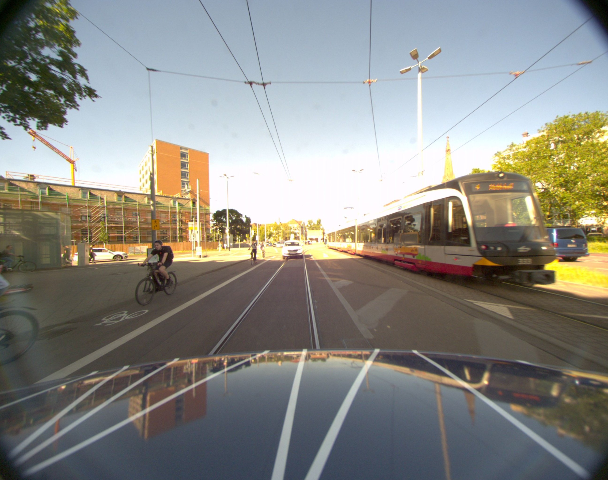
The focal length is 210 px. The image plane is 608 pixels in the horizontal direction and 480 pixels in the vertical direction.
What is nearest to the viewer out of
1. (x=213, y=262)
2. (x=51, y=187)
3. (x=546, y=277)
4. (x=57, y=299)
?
(x=546, y=277)

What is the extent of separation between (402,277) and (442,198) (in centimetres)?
338

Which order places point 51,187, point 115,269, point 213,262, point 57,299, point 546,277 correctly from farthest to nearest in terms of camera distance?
point 51,187 > point 213,262 > point 115,269 > point 57,299 > point 546,277

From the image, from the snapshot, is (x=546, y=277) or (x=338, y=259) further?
(x=338, y=259)

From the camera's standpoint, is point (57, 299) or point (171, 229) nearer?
point (57, 299)

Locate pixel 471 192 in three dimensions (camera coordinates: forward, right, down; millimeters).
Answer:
(5780, 4490, -1354)

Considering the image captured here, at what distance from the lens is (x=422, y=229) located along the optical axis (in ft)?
40.5

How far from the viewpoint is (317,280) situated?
880 cm

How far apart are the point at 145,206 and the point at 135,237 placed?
24.2 feet

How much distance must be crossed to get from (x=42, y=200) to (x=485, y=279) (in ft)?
199

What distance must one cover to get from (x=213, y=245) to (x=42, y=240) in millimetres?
40802

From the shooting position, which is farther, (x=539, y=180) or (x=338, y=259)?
(x=338, y=259)

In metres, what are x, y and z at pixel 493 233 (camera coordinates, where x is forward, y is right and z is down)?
(5.36, 4.73, -0.24)

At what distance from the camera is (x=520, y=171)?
5.46m

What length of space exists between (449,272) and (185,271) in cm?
1272

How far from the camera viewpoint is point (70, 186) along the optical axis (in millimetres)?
42861

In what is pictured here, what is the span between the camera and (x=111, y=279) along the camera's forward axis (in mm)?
10469

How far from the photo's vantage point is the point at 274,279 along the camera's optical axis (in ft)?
31.3

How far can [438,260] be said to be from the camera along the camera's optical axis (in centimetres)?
700

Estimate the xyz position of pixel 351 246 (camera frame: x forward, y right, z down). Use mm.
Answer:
(20173, 4346, 368)

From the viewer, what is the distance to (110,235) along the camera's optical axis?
4424 centimetres

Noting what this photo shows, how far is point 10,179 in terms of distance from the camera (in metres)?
37.8

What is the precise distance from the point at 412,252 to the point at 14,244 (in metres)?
24.1
